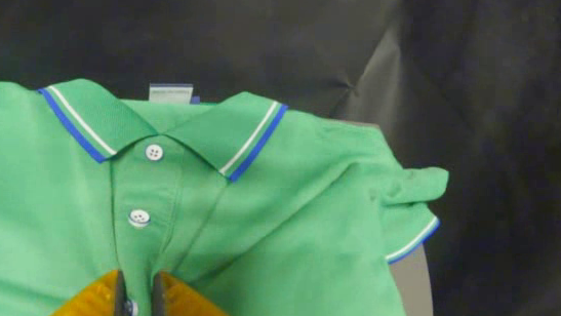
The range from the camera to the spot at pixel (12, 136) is 5.4 in.
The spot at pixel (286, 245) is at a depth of 6.5 in.
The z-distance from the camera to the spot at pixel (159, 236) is 5.8 in.
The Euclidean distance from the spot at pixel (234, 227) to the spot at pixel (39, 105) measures 5.4 in.
